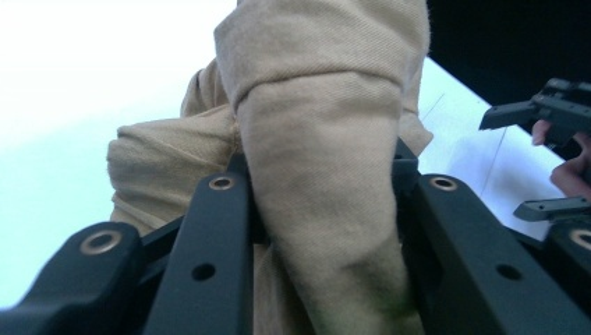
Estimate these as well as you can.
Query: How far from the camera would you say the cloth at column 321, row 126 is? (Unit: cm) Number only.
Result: 7
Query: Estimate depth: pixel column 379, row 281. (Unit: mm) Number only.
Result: 72
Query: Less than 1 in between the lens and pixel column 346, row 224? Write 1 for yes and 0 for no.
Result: 0
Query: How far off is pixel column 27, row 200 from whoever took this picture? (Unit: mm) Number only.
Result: 160
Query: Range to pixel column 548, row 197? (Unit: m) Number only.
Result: 0.35
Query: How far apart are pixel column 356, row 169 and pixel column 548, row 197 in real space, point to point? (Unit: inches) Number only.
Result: 16
